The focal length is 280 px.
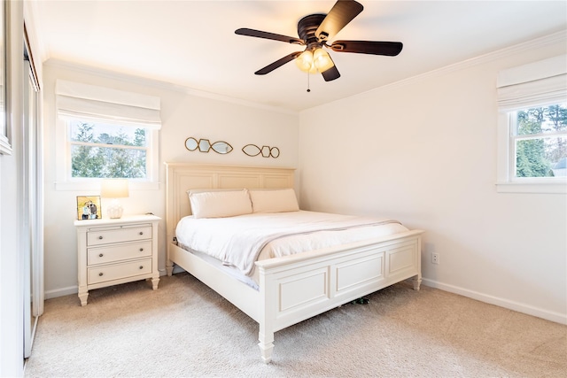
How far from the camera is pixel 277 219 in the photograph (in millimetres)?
3090

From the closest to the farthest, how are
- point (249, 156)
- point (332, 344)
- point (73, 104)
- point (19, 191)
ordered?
point (19, 191) → point (332, 344) → point (73, 104) → point (249, 156)

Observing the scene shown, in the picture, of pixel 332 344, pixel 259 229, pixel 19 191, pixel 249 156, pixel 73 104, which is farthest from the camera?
pixel 249 156

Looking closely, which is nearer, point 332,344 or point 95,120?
point 332,344

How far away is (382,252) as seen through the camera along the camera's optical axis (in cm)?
263

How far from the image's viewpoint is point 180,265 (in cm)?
322

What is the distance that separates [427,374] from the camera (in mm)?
1702

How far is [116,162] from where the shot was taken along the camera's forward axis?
326 cm

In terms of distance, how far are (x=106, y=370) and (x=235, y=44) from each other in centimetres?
263

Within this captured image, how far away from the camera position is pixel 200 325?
7.45ft

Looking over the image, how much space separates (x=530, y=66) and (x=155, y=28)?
3.21 metres

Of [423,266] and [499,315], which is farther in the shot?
[423,266]

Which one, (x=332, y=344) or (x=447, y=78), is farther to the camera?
(x=447, y=78)

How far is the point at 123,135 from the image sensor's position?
3312 mm

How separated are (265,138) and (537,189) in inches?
131

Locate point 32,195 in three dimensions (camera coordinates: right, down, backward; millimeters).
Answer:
(-1896, 47, -2113)

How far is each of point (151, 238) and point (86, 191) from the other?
2.78 feet

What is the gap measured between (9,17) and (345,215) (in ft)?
11.1

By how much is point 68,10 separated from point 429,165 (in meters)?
3.56

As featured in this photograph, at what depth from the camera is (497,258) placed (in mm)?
2697

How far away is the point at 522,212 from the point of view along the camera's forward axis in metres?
2.54

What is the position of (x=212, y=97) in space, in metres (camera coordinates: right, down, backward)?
(-0.99, -1.26, -3.87)

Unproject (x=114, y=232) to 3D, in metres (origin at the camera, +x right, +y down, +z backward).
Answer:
(-1.69, 0.43, -2.80)
